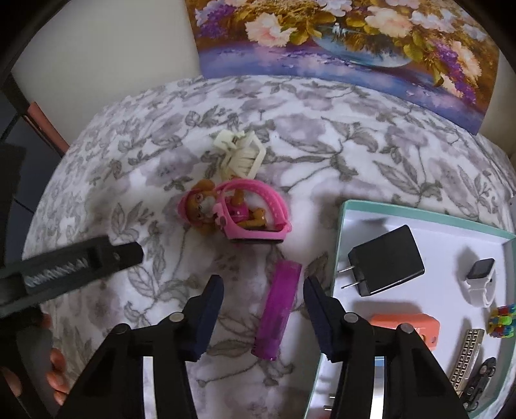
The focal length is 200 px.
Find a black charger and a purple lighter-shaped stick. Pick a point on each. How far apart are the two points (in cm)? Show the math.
Black charger: at (387, 261), depth ≈ 12.1 cm
Purple lighter-shaped stick: at (278, 307), depth ≈ 14.1 cm
Offset across the image ≈ 8.6 cm
Depth offset = 14.1 - 12.1 = 2.0 cm
Distance = sqrt(offset across the image^2 + depth offset^2) = sqrt(8.6^2 + 2.0^2) = 8.8 cm
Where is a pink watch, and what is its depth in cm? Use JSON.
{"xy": [254, 235], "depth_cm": 14.2}
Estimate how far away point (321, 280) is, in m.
0.15
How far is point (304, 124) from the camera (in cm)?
20.7
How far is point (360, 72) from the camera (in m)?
0.23
